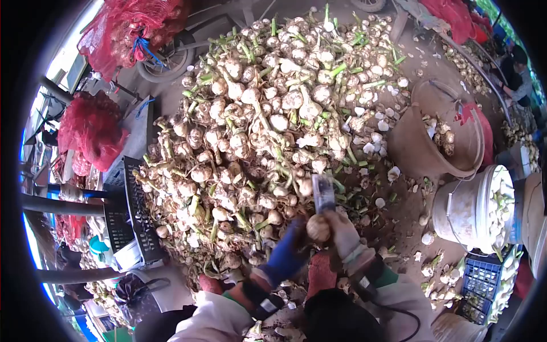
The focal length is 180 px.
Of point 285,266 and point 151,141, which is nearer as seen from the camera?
point 285,266

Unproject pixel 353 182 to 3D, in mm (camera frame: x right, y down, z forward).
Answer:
(216, 20, 571)

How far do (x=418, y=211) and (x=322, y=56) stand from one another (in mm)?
647

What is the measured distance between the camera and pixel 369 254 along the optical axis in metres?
0.31

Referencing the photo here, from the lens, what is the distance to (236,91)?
0.41 meters

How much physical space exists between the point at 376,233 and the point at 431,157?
0.33m

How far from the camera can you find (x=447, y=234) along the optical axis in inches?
16.11

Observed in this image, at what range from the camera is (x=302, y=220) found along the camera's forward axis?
1.243 ft

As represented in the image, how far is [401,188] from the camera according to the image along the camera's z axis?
1.781ft

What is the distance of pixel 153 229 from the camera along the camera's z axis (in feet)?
1.62

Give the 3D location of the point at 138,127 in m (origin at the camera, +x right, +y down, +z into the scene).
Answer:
(-0.771, -0.249, 0.618)

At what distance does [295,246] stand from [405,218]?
1.439ft

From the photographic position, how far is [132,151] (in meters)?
0.59

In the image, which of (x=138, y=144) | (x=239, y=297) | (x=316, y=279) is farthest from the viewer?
(x=138, y=144)

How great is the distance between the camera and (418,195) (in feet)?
1.75

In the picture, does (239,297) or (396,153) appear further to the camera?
(396,153)

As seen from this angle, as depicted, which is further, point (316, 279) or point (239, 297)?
point (316, 279)

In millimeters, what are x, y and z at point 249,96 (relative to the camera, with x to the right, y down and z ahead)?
(-104, -204, 409)

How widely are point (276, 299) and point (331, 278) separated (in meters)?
0.27

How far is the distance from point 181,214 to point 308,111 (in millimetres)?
487

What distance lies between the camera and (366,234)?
20.94 inches

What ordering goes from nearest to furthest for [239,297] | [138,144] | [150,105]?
[239,297], [138,144], [150,105]

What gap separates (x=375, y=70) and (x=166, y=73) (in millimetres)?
1094
